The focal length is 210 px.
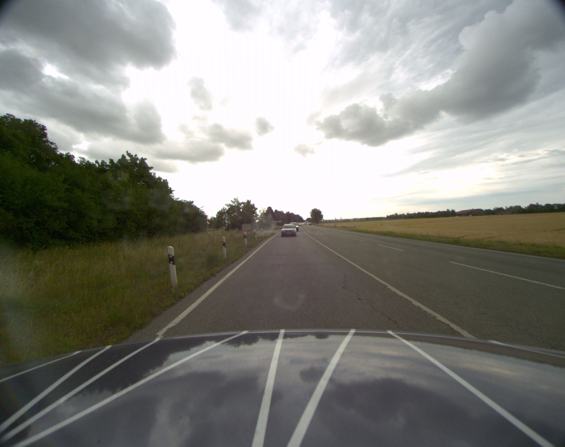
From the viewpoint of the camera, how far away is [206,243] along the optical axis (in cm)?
1572

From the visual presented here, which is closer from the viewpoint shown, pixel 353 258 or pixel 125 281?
pixel 125 281

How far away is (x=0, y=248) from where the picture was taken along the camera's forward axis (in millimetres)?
9264

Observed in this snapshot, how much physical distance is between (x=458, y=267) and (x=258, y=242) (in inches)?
521

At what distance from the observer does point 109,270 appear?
6.82 meters

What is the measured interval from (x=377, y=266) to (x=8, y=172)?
16.7 meters

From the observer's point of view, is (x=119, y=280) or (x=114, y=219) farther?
(x=114, y=219)

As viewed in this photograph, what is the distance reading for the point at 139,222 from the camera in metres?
18.3

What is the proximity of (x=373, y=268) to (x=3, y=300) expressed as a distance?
31.4 ft

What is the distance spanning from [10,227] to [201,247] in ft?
27.8

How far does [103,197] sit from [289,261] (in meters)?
17.2

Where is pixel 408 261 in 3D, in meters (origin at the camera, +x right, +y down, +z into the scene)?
(5.16, 1.53, 8.41)

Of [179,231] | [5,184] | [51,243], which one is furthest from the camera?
[179,231]

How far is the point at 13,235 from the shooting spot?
418 inches

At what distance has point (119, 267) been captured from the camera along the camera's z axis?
771cm

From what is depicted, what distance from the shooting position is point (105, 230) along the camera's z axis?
15.9 meters

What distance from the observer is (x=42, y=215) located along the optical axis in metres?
11.5

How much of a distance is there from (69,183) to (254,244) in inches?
521

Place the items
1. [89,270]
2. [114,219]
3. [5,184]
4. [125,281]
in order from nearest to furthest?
[125,281], [89,270], [5,184], [114,219]

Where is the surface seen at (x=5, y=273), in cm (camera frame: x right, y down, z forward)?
(-896, 161, 676)

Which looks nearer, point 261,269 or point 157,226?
point 261,269

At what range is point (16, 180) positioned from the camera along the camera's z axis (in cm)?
984

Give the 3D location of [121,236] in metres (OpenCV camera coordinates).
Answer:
(-13.04, 1.05, 16.94)
